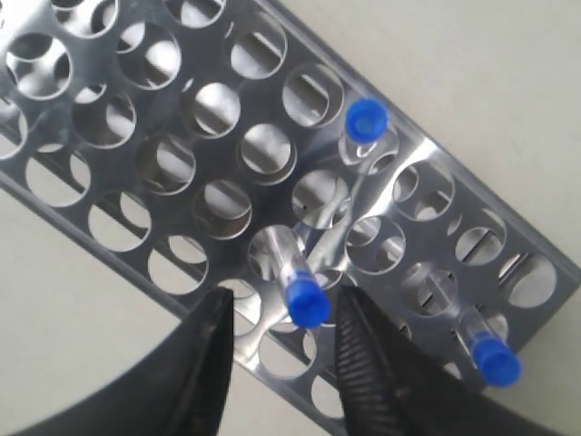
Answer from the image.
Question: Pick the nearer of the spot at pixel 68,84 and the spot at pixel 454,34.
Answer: the spot at pixel 68,84

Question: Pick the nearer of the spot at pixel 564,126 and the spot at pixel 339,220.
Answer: the spot at pixel 339,220

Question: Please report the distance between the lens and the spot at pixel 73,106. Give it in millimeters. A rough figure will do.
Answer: 156 mm

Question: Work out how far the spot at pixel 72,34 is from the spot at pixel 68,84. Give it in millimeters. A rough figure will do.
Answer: 17 mm

